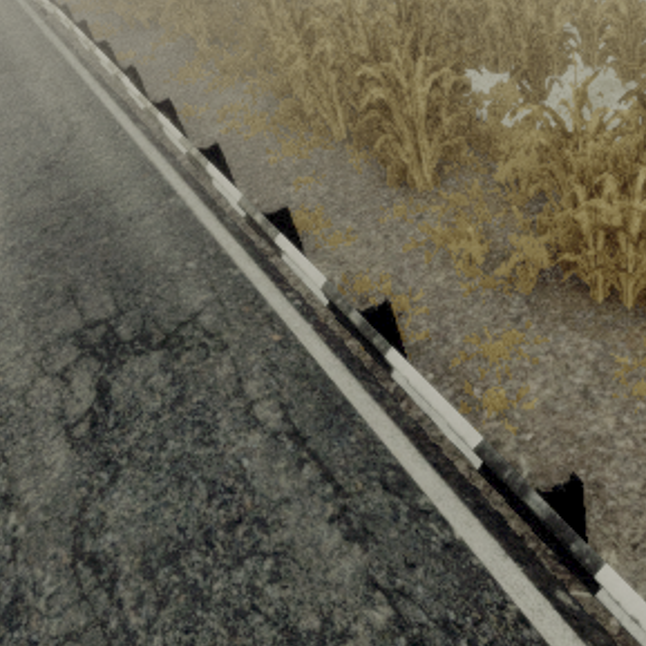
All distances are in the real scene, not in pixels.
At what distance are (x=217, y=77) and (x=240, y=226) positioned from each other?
480cm

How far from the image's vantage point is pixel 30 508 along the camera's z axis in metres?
5.92

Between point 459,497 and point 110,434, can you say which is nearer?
point 459,497

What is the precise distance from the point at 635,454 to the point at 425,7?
6244mm

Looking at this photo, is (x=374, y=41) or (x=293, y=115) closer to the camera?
(x=374, y=41)

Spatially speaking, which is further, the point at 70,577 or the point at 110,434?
the point at 110,434

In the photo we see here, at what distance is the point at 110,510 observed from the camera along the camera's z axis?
5671 millimetres

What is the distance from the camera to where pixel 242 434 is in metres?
5.93

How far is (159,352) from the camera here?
700cm

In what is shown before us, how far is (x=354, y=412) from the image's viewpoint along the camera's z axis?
584 cm

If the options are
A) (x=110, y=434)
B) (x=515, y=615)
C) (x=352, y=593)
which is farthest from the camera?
(x=110, y=434)

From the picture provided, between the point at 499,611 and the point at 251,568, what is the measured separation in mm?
1679

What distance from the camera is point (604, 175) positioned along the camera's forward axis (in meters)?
5.24

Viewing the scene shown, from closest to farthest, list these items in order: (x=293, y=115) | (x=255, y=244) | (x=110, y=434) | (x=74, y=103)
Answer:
(x=110, y=434)
(x=255, y=244)
(x=293, y=115)
(x=74, y=103)

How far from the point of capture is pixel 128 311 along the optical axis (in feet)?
25.1

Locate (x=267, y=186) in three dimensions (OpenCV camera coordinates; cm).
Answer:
(-72, -178, 924)

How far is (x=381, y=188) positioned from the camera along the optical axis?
845 centimetres

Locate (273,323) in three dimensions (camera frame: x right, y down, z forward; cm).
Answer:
(-47, -1, 694)

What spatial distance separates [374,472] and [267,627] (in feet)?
4.33

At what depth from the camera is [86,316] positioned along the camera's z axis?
778 centimetres

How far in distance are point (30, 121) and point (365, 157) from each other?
713cm

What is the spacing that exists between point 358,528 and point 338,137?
6.02 metres

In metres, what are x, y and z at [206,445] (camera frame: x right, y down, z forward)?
(-0.96, 1.00, 5.94)
